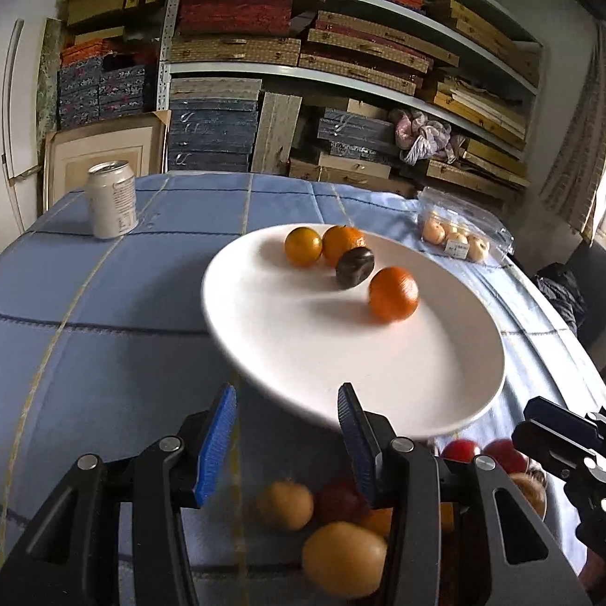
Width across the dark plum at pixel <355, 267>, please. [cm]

4.2 centimetres.

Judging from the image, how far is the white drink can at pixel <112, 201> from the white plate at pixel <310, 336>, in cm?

26.7 centimetres.

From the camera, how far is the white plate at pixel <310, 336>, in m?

0.221 metres.

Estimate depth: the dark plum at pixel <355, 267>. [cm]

25.2 centimetres.

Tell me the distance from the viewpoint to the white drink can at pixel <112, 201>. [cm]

26.3 centimetres.

